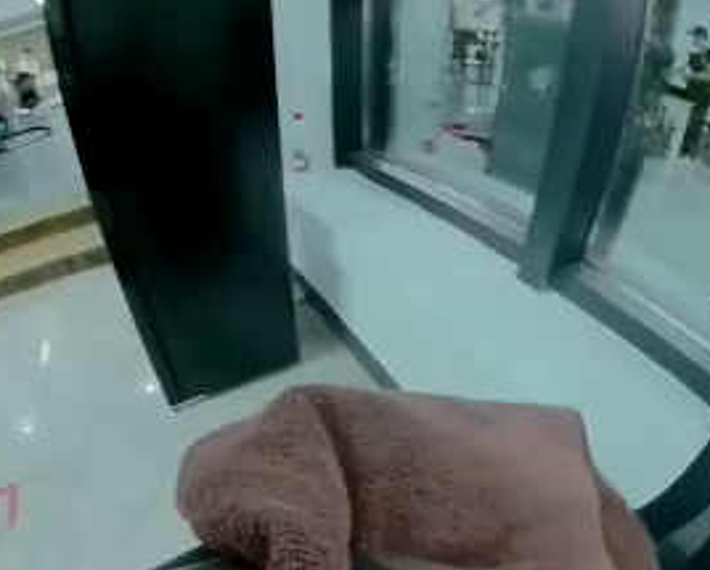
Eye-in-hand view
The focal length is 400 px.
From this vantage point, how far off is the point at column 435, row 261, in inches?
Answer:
Close to 37.3 in.
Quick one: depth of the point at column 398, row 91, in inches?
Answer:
54.3 in or so.
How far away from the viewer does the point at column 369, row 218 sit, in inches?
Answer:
The depth is 44.9 in.
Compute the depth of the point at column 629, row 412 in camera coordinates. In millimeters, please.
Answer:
Depth: 547 mm.
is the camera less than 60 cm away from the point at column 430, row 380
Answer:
No
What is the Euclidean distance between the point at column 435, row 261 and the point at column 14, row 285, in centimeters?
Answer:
I get 181.9 cm.
